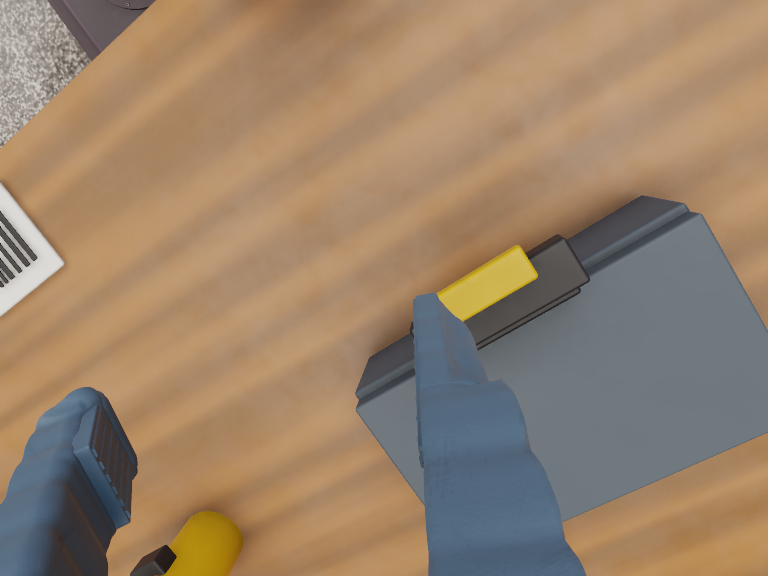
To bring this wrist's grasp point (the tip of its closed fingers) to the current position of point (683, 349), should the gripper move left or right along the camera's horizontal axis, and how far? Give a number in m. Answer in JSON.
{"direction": "right", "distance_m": 0.148}

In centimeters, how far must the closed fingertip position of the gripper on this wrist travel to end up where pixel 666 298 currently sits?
15.1

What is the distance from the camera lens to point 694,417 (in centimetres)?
27.1

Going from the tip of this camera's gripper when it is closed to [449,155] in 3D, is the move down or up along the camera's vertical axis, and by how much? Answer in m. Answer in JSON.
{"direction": "up", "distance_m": 0.108}

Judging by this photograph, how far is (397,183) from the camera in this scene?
0.332 metres

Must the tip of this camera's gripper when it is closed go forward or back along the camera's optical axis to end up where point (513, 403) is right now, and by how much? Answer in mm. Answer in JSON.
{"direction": "back", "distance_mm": 88}

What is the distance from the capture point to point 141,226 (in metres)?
0.365

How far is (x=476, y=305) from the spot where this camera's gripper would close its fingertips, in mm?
51

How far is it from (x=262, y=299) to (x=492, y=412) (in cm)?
28.9

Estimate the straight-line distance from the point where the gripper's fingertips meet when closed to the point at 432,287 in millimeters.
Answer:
158

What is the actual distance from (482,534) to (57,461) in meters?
0.126

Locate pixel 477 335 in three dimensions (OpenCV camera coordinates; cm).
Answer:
(4.8, 2.4, 24.7)

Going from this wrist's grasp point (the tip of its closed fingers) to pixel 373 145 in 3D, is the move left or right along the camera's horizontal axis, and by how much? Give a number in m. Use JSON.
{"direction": "left", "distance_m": 0.022}

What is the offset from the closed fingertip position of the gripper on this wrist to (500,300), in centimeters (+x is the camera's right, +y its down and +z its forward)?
(4.4, -1.3, 4.8)

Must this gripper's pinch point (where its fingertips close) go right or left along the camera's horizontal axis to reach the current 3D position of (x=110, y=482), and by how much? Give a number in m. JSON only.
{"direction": "left", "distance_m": 0.100}

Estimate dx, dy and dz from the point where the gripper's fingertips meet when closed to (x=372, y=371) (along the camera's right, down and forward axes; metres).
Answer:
(-0.022, 0.037, 0.137)

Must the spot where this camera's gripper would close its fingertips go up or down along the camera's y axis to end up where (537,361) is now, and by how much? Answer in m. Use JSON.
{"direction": "down", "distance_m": 0.022}

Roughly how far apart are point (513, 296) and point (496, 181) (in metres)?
0.114

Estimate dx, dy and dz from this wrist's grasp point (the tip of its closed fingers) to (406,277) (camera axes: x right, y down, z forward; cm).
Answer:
(0.2, -2.7, 15.6)

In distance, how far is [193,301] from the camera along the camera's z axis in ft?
1.231
